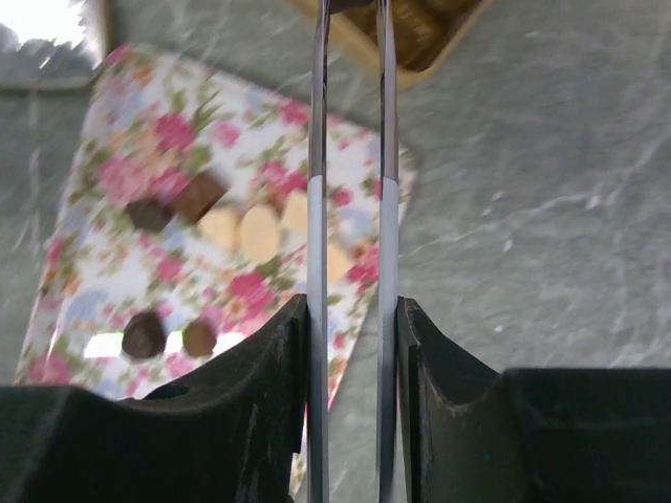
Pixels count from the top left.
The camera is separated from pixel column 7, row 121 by 12.4 in.
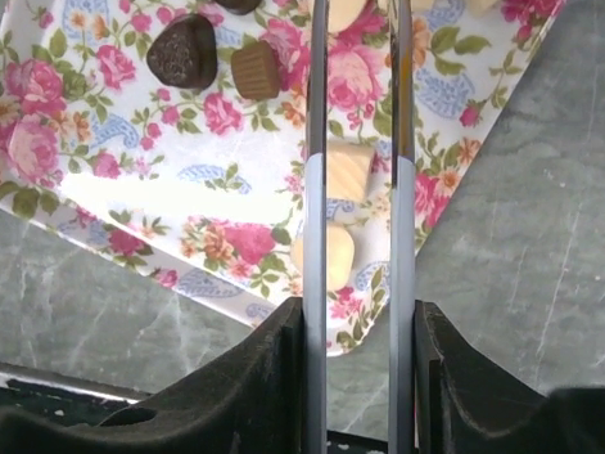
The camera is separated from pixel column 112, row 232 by 12.0 in.
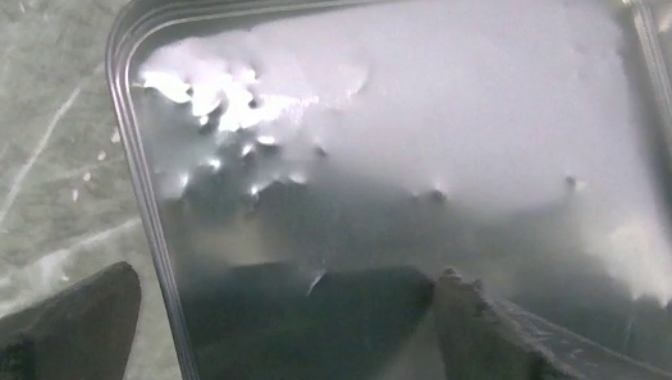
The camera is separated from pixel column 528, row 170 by 6.7 in.
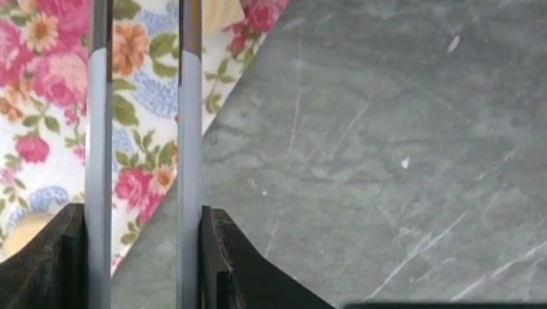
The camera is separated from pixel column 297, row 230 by 13.5 in.
